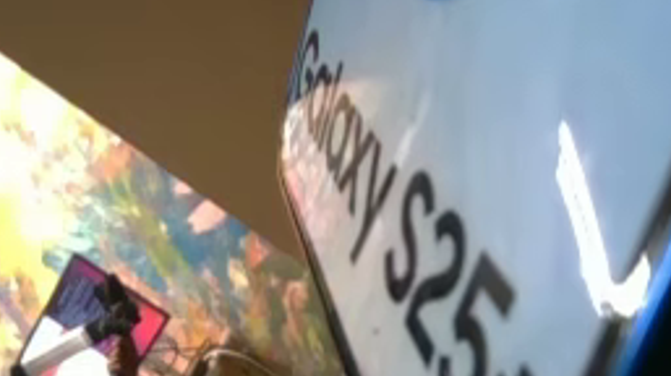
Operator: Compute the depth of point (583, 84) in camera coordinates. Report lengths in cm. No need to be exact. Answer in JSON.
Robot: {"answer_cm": 4}
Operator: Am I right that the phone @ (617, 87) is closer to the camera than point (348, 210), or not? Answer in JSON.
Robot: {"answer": true}
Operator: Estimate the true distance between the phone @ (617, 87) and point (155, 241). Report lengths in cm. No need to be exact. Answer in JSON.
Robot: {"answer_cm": 262}
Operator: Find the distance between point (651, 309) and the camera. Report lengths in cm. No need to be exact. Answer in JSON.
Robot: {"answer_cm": 3}
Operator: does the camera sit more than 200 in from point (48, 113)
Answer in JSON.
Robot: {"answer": false}
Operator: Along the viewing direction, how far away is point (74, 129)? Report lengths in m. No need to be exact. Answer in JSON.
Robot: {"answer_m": 2.52}
